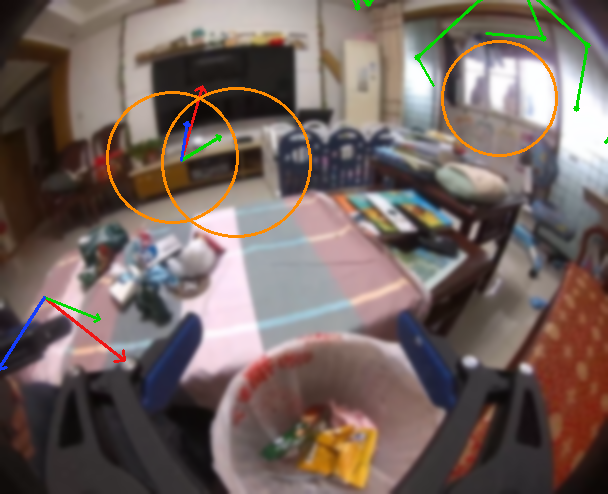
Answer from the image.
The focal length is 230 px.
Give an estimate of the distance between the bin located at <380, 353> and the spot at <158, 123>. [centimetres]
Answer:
295
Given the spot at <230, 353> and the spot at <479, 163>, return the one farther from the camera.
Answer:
spot at <479, 163>
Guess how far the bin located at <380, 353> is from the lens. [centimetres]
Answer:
28
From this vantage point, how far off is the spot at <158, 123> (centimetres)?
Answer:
206
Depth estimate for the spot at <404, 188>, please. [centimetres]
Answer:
79
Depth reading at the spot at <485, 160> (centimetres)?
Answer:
252
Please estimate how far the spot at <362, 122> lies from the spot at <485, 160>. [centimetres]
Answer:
203
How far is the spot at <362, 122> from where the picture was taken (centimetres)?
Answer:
251
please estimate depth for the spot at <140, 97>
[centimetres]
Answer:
180
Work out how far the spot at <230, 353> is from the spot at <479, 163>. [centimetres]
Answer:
108
